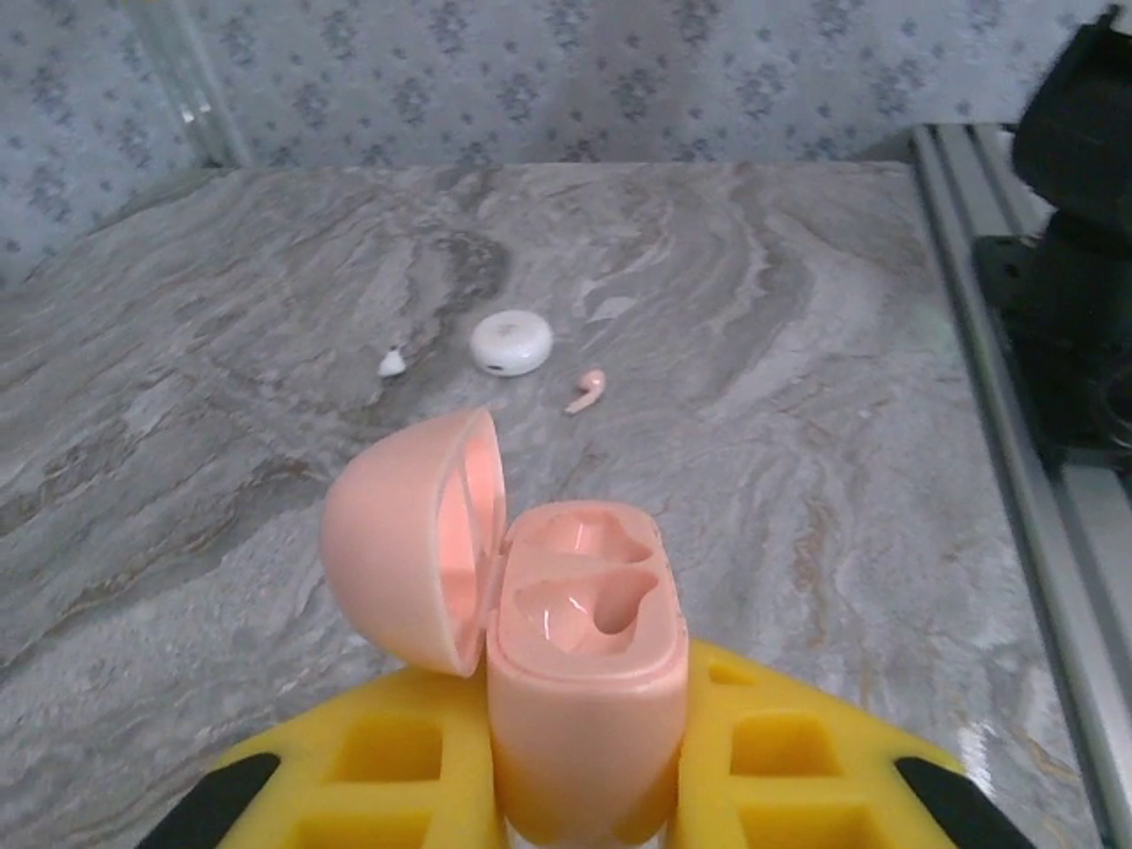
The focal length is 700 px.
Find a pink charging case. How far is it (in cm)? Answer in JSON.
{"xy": [582, 690], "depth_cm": 6.0}
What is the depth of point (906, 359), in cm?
38.6
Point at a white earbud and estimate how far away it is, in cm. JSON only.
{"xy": [391, 363], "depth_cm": 41.2}
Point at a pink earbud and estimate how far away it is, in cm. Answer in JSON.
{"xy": [586, 390], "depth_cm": 38.8}
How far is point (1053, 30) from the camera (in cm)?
54.8
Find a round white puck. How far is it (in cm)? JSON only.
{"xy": [512, 342], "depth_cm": 40.3}
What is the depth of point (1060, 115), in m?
0.306
